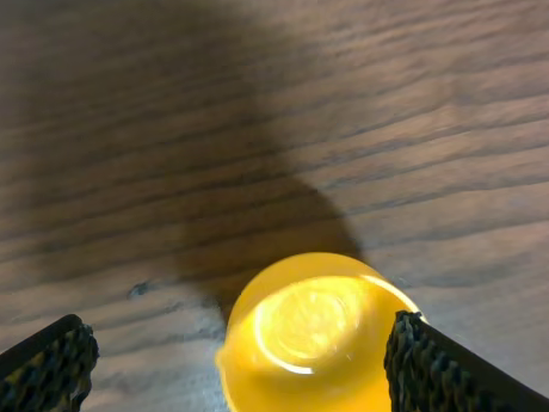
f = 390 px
point x=466, y=271–point x=2, y=325 distance (centimeters)	17.8
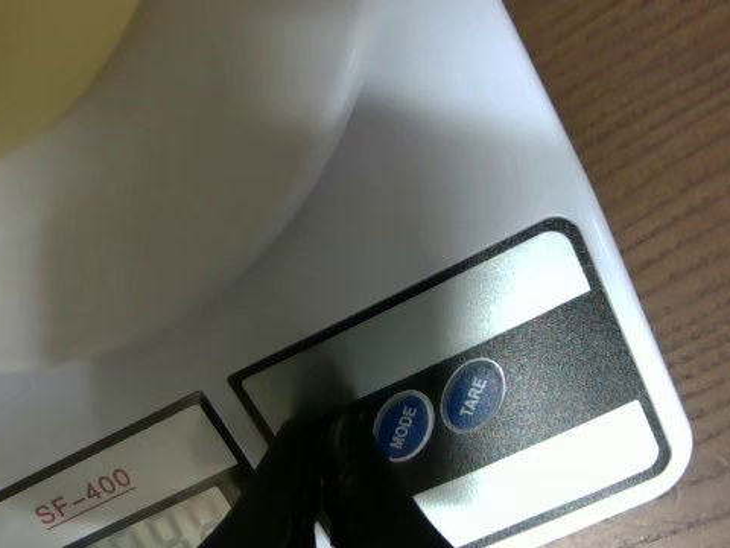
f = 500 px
point x=256, y=430–point x=426, y=296 distance (centimeters)	4.2
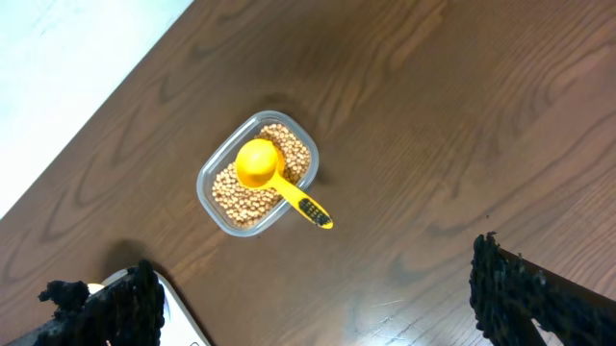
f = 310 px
point x=592, y=80–point x=355, y=304 distance (centimeters)	40.8
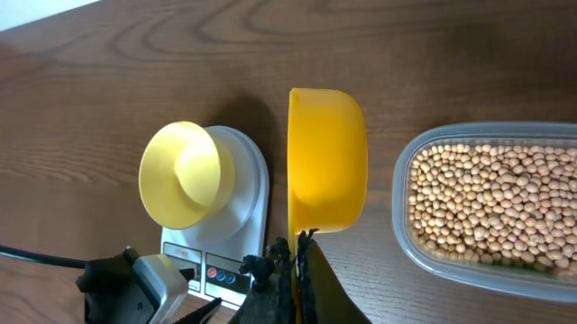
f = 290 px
point x=238, y=62–point x=459, y=34 distance (centimeters)	26.6
